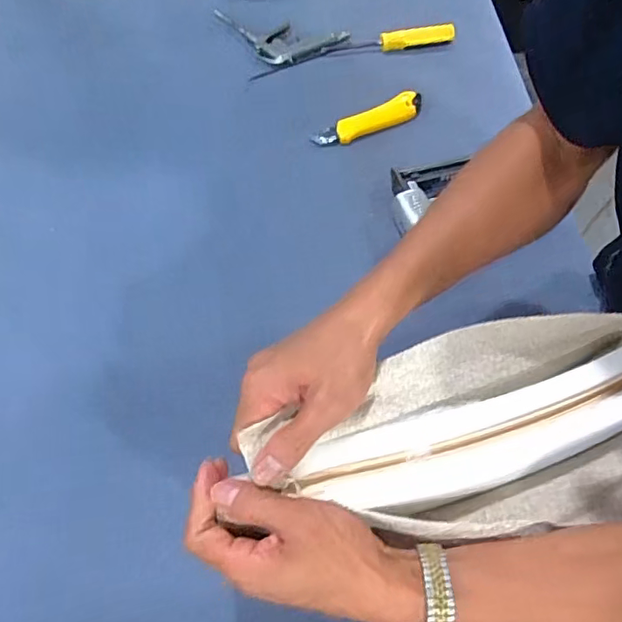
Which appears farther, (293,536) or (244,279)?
(244,279)

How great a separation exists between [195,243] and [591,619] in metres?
0.535

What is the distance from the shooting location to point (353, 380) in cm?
31.7

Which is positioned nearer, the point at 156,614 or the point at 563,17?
the point at 563,17

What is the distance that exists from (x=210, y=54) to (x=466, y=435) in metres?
0.639

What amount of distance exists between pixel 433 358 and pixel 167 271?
0.380 metres

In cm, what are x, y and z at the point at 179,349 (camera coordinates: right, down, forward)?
(-14.8, 4.3, 60.8)

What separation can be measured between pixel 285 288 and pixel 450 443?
0.343 metres

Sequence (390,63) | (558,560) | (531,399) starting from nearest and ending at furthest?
(558,560) → (531,399) → (390,63)

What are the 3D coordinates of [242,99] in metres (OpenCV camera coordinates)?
(-0.092, -0.292, 0.719)

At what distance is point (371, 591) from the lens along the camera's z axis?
11.86 inches

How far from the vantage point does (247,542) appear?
322 millimetres

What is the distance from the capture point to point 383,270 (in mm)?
346

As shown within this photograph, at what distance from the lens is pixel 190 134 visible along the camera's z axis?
0.698m

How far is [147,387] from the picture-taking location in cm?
59.0

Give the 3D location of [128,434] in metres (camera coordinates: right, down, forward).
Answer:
(-0.190, 0.129, 0.571)

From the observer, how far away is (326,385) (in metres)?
0.313

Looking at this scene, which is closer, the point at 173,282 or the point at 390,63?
the point at 173,282

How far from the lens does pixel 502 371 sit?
0.379 meters

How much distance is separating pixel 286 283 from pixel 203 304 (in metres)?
0.101

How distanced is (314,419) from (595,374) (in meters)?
0.213

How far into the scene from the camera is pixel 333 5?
0.783 metres

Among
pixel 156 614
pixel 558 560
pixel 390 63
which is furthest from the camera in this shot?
pixel 390 63
